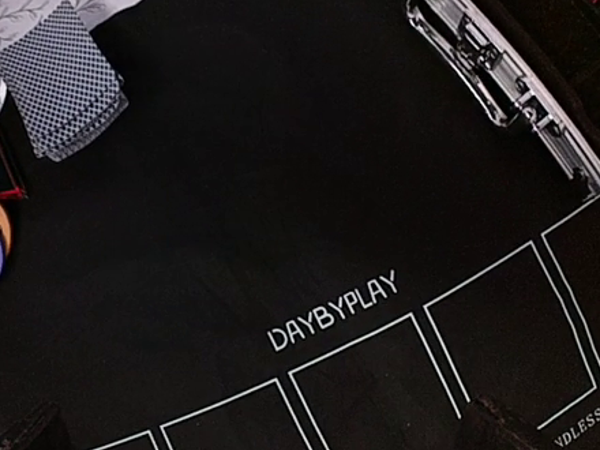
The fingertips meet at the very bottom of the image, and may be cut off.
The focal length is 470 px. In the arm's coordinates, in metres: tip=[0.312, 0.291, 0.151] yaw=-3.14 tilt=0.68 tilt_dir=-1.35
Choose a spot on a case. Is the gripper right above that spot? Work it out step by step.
Case: at (546, 63)
Going straight down, the gripper lands at: (311, 353)
Gap right in the image ≈ 0.124 m
Gap up in the image ≈ 0.129 m
Image right, in the arm's axes = (cos(yaw), sin(yaw)) = (cos(-3.14), sin(-3.14)) = (-1.000, -0.002)
Image up, in the arm's axes = (-sin(yaw), cos(yaw)) = (0.002, -1.000)
Move = gap right · image right + gap up · image up = 0.124 · (-1.000, -0.002) + 0.129 · (0.002, -1.000) = (-0.124, -0.129) m
Goal = tip + move = (0.312, 0.291) + (-0.124, -0.129) = (0.188, 0.162) m
Distance to move = √((-0.124)² + (-0.129)²) = 0.179 m
Lined up (within 0.02 m)? 0.179 ≥ 0.02, so no
